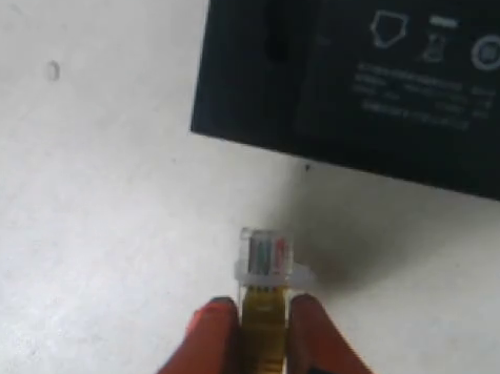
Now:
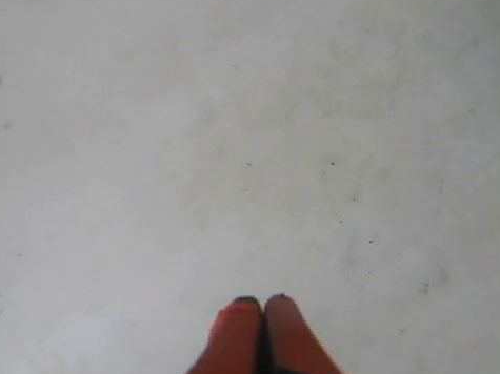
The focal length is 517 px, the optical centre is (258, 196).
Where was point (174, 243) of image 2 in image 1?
out of view
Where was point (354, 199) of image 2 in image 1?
out of view
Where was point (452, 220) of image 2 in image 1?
out of view
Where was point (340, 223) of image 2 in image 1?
out of view
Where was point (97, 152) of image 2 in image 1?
out of view
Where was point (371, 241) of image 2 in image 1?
out of view
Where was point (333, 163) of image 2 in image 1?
out of view
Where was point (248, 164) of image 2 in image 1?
out of view
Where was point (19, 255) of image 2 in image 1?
out of view
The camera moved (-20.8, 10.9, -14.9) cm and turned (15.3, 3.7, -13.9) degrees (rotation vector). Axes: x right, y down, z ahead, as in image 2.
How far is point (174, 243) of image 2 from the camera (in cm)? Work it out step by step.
Same point in image 1: out of view, so can't triangulate
Estimated depth ≈ 30.0 cm
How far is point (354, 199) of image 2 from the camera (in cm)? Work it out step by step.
Same point in image 1: out of view, so can't triangulate
Estimated depth ≈ 29.0 cm
